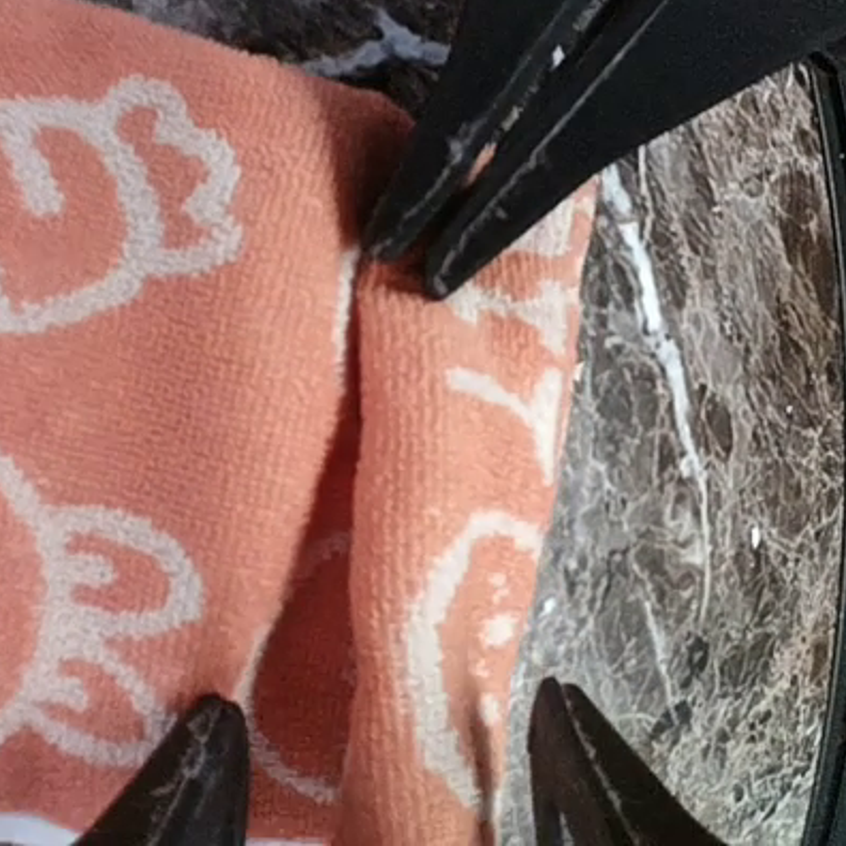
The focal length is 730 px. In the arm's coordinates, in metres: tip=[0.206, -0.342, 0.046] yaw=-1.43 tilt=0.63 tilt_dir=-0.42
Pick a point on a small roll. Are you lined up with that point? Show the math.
Small roll: pixel (445, 526)
Spot straight below the gripper: (390, 724)
Error right in the image ≈ 0.007 m
Error up in the image ≈ 0.028 m
Image right, in the arm's axes = (cos(yaw), sin(yaw)) = (cos(-1.43), sin(-1.43)) = (0.140, -0.990)
Image up, in the arm's axes = (-sin(yaw), cos(yaw)) = (0.990, 0.140)
Move = error right × image right + error up × image up = 0.007 × (0.140, -0.990) + 0.028 × (0.990, 0.140) = (0.029, -0.003) m
Target = tip + move = (0.206, -0.342) + (0.029, -0.003) = (0.235, -0.345) m
Distance to move = √(0.029² + (-0.003)²) = 0.029 m
Lined up (within 0.02 m)? 0.029 ≥ 0.02, so no
